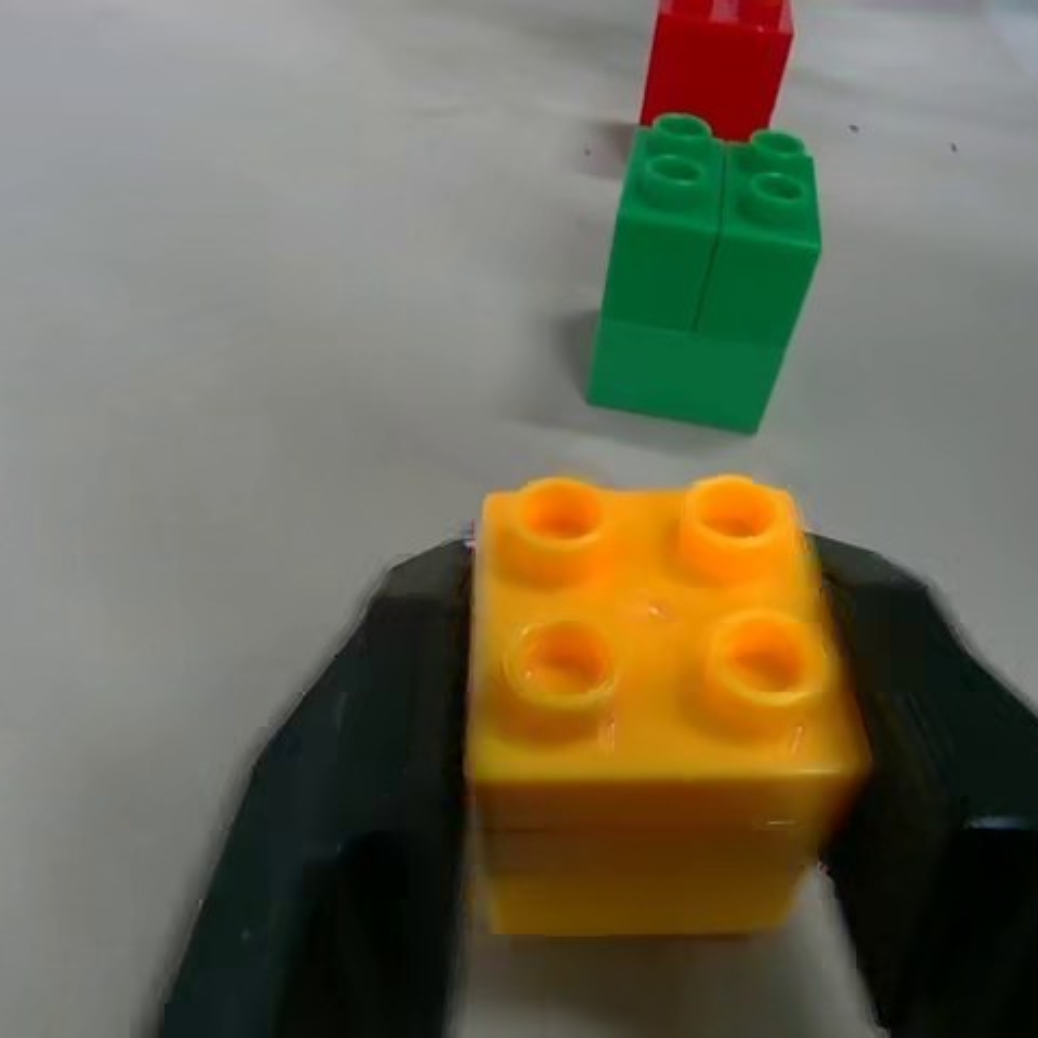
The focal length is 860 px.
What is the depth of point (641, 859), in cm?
7.7
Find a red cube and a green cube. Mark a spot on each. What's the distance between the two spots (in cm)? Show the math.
Red cube: pixel (721, 52), depth ≈ 18.9 cm
Green cube: pixel (671, 193), depth ≈ 13.0 cm
Offset across the image ≈ 5.8 cm
Depth offset = 18.9 − 13.0 = 5.9 cm
Total distance = √(offset across the image² + depth offset²) = √(5.8² + 5.9²) = 8.3 cm
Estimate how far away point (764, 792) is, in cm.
6.9
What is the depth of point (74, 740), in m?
0.104
